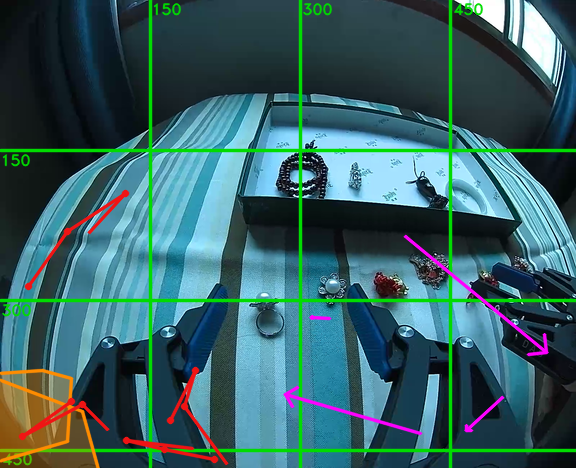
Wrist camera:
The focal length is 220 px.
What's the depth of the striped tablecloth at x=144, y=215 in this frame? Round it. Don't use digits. Twenty centimetres.
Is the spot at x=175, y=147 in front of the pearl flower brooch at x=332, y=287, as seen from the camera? No.
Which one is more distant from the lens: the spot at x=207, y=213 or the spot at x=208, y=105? The spot at x=208, y=105.
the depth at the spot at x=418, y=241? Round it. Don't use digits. Eighteen centimetres.
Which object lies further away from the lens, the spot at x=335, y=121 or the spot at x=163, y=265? The spot at x=335, y=121.
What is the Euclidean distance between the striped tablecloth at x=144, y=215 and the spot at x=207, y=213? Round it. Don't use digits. Seven centimetres.
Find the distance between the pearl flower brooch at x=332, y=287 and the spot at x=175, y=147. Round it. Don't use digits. Thirty-one centimetres.
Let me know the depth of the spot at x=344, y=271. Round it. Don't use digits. Sixteen centimetres.
